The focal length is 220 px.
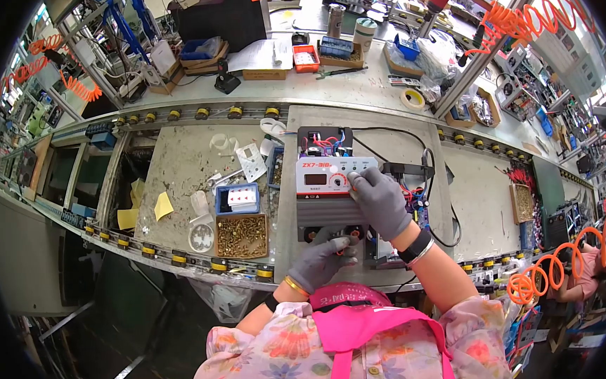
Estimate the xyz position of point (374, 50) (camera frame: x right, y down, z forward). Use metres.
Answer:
(0.346, -0.685, 0.861)

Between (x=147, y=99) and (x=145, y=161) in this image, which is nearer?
(x=147, y=99)

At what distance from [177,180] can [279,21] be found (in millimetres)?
1188

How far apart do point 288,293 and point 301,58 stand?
832mm

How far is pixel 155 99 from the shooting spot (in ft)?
2.459

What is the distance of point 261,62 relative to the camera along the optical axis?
0.718 meters

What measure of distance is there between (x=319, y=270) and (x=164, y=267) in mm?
514

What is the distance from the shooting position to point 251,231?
0.665 m

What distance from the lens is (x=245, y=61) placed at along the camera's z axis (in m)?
0.725

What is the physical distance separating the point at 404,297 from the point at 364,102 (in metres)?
1.045

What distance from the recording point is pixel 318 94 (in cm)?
74.9

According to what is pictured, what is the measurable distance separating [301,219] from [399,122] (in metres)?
0.570

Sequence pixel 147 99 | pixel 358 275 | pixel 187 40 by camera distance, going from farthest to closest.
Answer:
pixel 147 99 → pixel 187 40 → pixel 358 275

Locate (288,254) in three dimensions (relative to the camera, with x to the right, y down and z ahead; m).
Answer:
(-0.040, 0.177, 0.568)

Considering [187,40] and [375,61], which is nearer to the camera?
[187,40]

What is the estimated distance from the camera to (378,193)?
11.87 inches

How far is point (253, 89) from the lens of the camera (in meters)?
0.759

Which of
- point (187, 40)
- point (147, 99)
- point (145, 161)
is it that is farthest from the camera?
point (145, 161)

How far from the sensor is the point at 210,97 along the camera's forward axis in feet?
2.474

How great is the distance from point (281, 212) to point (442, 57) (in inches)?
36.73

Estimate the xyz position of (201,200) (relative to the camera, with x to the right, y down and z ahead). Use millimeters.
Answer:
(-345, 37, 678)

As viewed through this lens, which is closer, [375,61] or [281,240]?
[281,240]

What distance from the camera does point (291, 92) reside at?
751 mm
